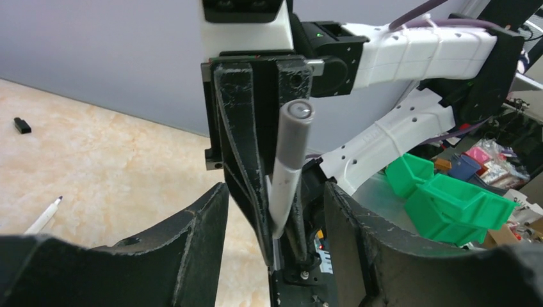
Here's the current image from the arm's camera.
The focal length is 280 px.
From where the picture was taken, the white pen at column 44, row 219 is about thirty-five centimetres away.
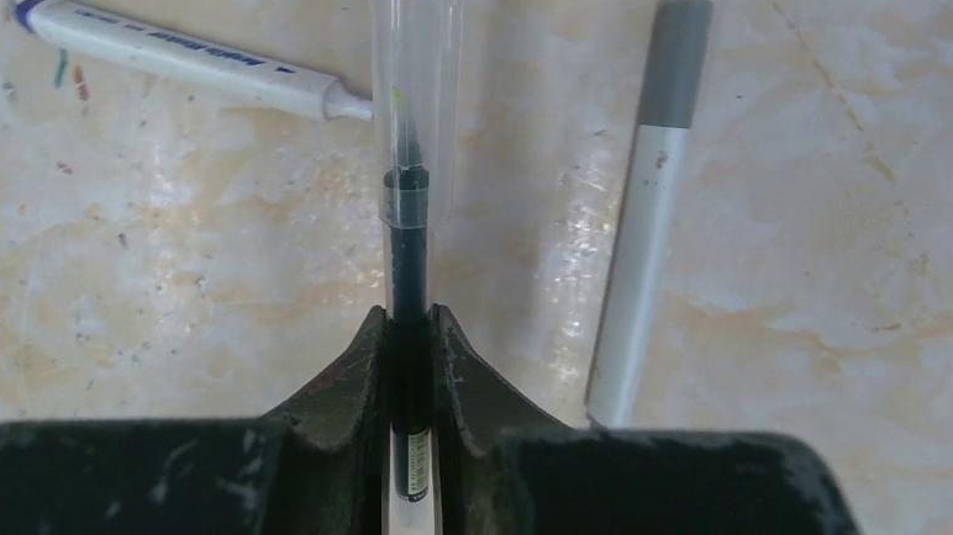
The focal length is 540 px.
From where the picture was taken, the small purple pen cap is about sixteen centimetres away.
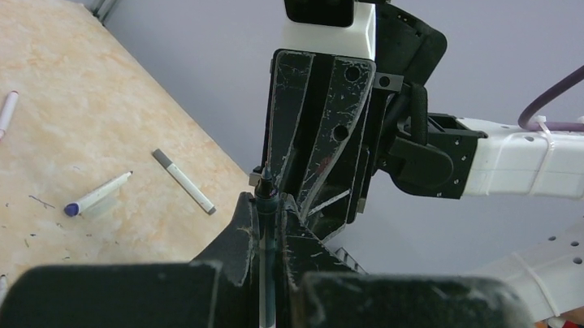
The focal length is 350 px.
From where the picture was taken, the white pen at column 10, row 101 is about thirty-eight centimetres away.
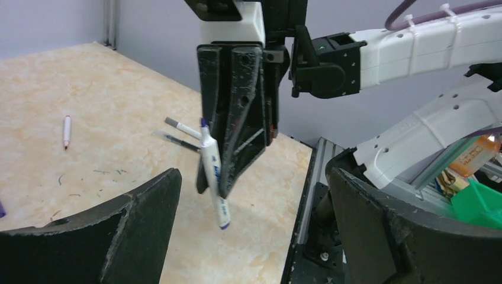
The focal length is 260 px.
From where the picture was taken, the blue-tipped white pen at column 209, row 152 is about nineteen centimetres away.
